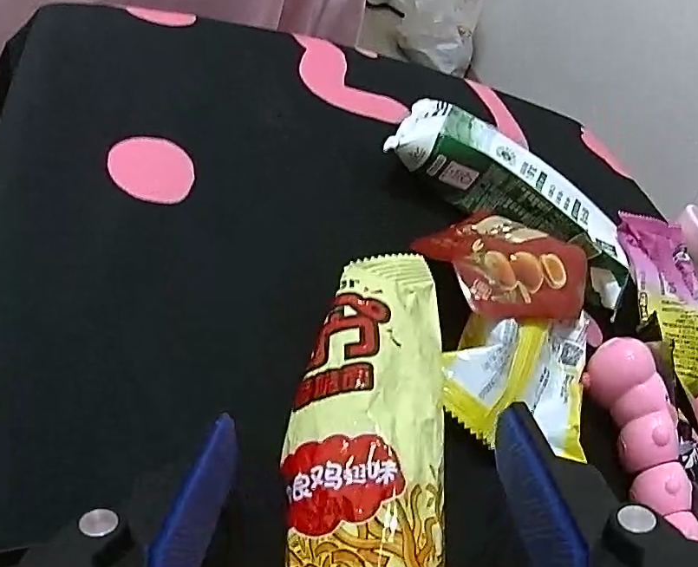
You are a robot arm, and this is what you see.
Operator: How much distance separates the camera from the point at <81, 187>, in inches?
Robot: 7.6 in
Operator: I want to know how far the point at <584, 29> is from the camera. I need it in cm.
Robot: 119.3 cm
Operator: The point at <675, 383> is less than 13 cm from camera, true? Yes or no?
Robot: No
